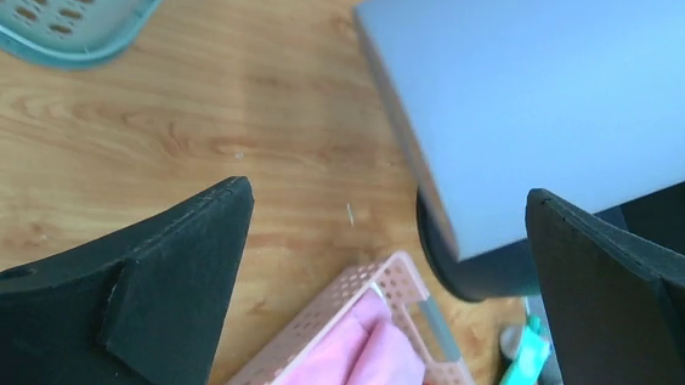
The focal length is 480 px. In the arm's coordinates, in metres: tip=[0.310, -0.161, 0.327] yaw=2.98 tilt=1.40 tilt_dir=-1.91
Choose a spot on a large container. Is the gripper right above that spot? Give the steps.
Large container: at (576, 47)
Where the gripper would land: (84, 287)
Offset right in the picture ≈ 0.102 m
Offset up in the picture ≈ 0.098 m
Picture right, in the arm's axes = (cos(yaw), sin(yaw)) = (cos(2.98), sin(2.98)) = (-0.987, 0.161)
Picture up, in the arm's axes = (-sin(yaw), cos(yaw)) = (-0.161, -0.987)
Move = offset right × picture right + offset up × picture up = 0.102 × (-0.987, 0.161) + 0.098 × (-0.161, -0.987) = (-0.116, -0.080) m
Target = tip + move = (0.310, -0.161) + (-0.116, -0.080) = (0.194, -0.241) m
Distance to move = √((-0.116)² + (-0.080)²) = 0.141 m
Lined up (within 0.02 m)? 0.141 ≥ 0.02, so no
